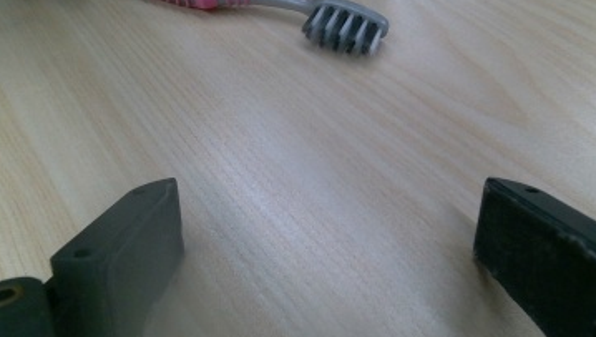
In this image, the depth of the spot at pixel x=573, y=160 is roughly 11.7 centimetres.
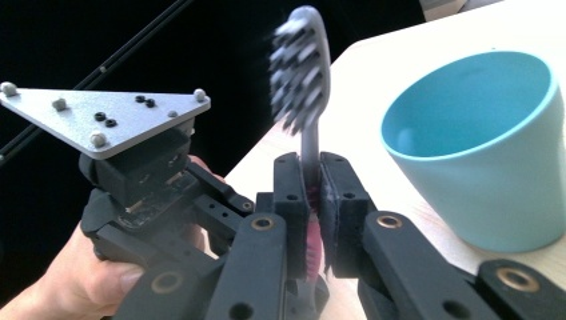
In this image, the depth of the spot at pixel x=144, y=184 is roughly 15.2 centimetres.
